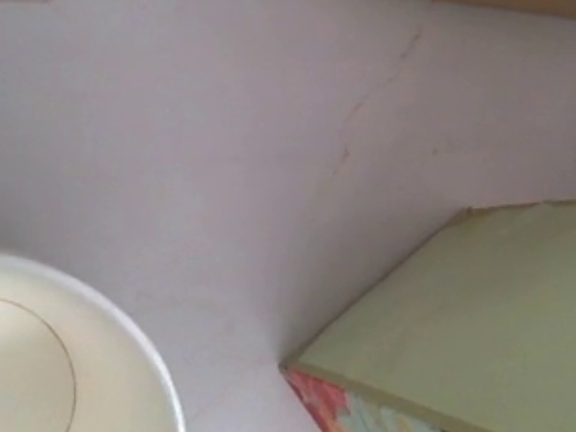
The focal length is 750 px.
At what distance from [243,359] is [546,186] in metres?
0.164

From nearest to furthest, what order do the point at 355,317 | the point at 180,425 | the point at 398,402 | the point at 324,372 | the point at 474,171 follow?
the point at 180,425, the point at 398,402, the point at 324,372, the point at 355,317, the point at 474,171

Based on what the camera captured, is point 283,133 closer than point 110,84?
No

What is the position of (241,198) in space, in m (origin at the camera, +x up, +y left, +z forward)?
(0.007, 0.017, 0.288)

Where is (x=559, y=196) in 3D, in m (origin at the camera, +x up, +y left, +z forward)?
(0.009, -0.130, 0.347)

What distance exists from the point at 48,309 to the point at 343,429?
0.353 feet

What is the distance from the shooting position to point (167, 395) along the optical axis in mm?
153

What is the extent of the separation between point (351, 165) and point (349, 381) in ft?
0.333

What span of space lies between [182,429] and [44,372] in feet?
0.300

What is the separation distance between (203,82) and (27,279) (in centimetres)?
15.0

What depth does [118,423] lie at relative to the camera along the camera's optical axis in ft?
0.648

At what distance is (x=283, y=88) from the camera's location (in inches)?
11.64

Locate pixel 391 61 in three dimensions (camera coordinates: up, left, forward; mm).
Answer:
(66, -44, 315)

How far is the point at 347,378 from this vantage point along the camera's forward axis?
0.780ft

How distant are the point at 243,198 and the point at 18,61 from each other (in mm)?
93

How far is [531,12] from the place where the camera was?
1.111 feet

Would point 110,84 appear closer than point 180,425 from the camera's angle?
No

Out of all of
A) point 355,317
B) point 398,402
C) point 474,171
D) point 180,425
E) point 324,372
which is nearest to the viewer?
point 180,425

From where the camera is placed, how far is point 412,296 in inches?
10.43

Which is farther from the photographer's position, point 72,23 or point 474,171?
point 474,171

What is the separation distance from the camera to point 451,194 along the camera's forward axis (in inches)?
12.75

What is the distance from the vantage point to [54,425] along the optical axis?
22.9 cm

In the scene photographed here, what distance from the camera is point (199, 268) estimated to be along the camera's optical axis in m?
0.281
